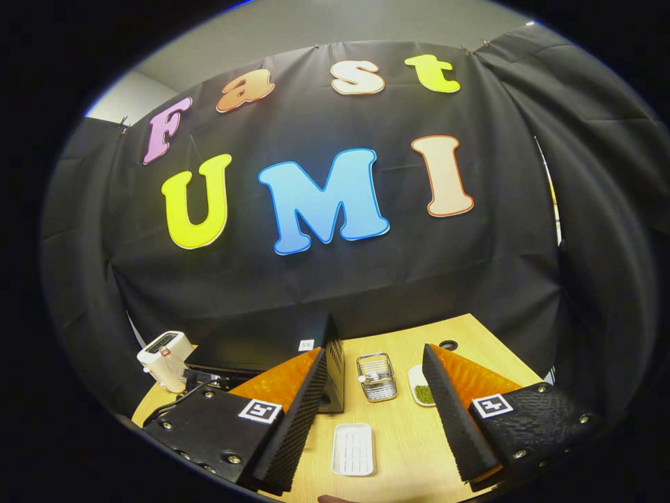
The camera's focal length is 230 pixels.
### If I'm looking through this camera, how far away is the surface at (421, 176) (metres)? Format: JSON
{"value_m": 0.557}

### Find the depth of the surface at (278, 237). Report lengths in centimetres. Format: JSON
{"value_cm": 60.6}

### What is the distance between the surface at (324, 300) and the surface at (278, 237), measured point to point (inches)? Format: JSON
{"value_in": 9.4}

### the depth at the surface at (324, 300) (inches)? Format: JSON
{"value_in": 24.9}

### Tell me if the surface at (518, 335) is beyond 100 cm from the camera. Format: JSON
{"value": false}

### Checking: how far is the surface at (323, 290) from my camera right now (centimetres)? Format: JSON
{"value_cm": 62.6}

